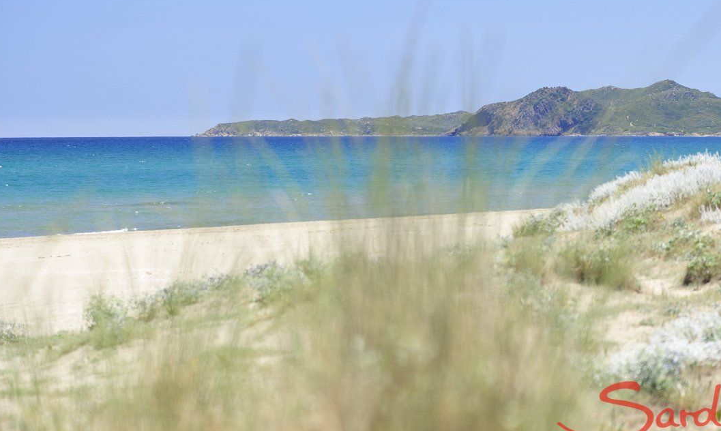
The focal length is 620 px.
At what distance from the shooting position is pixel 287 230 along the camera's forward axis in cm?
834

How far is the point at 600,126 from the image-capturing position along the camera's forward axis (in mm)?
2355

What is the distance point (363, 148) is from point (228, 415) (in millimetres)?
1100

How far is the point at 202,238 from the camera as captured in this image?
2.90 metres

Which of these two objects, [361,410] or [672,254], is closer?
[361,410]

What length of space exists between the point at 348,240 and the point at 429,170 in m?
0.41

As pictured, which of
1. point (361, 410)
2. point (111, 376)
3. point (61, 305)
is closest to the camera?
point (361, 410)

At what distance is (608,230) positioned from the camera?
8380mm

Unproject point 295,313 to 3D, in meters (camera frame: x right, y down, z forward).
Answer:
(-0.28, 0.42, 2.67)

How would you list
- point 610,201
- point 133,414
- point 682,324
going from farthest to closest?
point 610,201 > point 682,324 > point 133,414

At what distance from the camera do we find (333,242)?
8.13 feet

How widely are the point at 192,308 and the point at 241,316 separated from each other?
0.24 metres

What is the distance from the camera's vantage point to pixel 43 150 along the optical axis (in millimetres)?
80664

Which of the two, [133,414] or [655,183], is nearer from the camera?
[133,414]

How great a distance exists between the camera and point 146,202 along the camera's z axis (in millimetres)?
26238

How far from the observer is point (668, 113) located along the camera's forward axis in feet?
18.4

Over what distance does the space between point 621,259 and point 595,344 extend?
7.54 ft

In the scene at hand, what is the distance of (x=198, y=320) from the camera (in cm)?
275

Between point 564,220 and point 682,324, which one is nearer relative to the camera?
point 682,324

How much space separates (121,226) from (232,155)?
18.3 metres

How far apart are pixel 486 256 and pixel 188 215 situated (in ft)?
5.27

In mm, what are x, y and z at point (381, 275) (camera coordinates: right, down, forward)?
(76, 212, 2188)

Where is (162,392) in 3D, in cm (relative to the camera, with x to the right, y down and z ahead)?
(-76, 68, 241)
